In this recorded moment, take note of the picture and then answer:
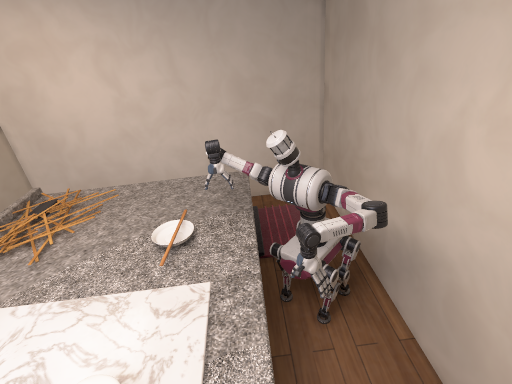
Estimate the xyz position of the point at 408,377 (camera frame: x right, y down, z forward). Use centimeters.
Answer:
(87.4, 106.3, 165.9)

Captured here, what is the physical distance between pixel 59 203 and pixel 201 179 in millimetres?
1164

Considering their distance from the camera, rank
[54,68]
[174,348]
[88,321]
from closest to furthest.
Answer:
[174,348]
[88,321]
[54,68]

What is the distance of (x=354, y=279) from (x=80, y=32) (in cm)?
333.6

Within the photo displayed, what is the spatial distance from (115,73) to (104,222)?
1696mm

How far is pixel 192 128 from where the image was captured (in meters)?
3.244

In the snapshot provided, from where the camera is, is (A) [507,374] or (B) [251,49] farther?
(B) [251,49]

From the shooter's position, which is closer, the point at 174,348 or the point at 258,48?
the point at 174,348

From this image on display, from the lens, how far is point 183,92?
3.060 metres

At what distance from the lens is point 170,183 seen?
2.535m

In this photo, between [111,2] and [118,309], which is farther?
[111,2]

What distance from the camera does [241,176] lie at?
252.1 cm

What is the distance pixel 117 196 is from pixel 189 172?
45.96 inches

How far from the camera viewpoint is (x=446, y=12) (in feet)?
4.107

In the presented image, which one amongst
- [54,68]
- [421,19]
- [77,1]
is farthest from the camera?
[54,68]

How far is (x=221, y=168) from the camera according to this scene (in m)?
1.556

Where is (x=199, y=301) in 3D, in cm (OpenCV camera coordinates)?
(-25.9, 50.2, 132.6)

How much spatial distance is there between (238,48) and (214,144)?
6.071 ft

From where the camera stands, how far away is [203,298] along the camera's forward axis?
1.339 m

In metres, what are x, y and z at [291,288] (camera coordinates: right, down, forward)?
(0.284, 0.773, 2.319)

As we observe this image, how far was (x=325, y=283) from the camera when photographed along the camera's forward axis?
110.1 centimetres

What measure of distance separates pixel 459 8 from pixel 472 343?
1.466 meters

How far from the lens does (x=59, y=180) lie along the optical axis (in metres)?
3.414
